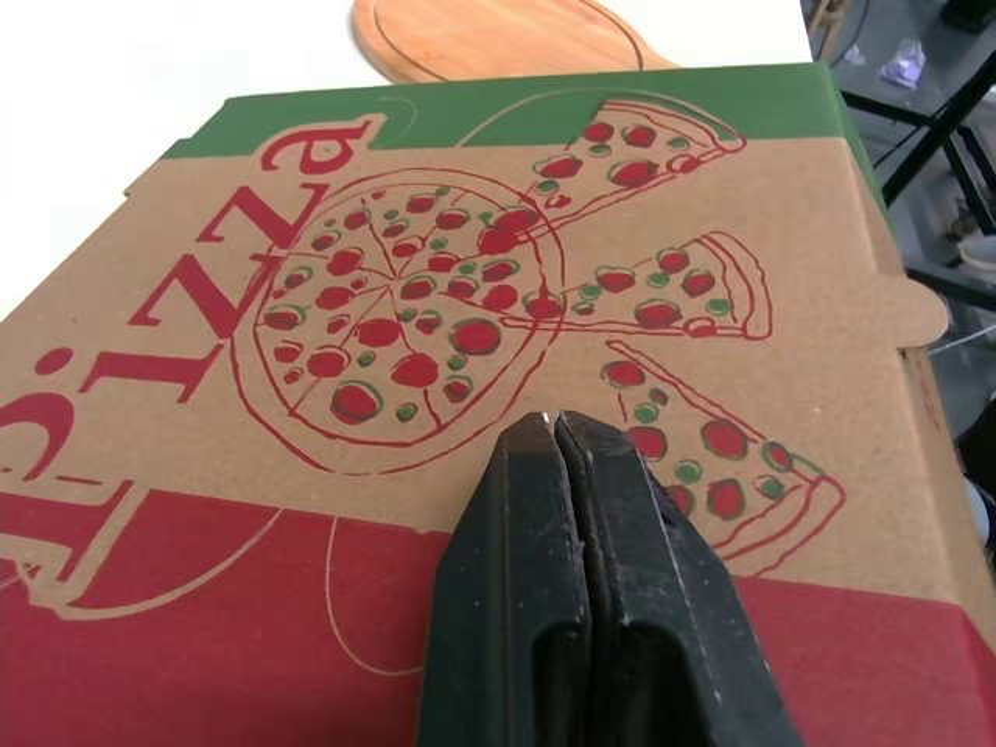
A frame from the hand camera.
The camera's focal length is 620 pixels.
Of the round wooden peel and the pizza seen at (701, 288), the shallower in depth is the pizza.
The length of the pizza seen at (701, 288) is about 3.5 cm.
